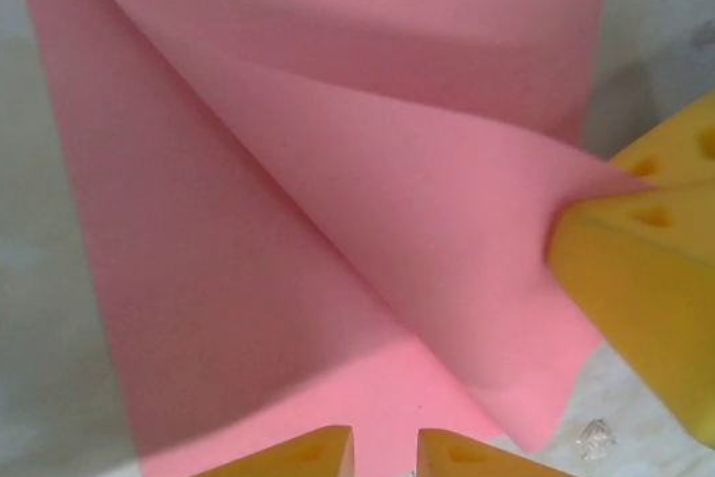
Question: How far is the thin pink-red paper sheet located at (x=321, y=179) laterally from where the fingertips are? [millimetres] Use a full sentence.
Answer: The lateral move that lines the hand up with the thin pink-red paper sheet located at (x=321, y=179) is 11 millimetres to the left.

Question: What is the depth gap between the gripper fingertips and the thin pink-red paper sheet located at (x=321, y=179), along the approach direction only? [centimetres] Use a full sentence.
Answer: The forward offset of the thin pink-red paper sheet located at (x=321, y=179) from the gripper's fingertips along the approach axis is 1.4 centimetres.

